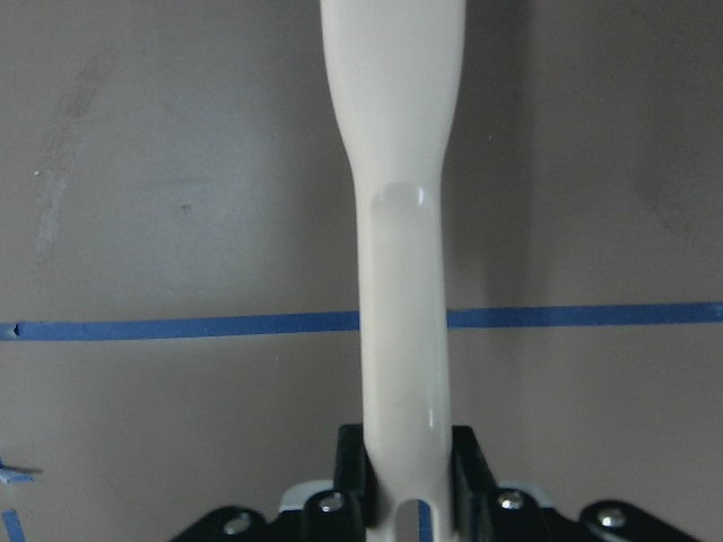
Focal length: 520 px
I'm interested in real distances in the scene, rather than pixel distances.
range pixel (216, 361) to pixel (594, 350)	18.3 cm
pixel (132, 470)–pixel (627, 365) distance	26.1 cm
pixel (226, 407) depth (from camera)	26.9 cm
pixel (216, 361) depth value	26.3 cm
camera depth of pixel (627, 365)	24.6 cm
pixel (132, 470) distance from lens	28.6 cm
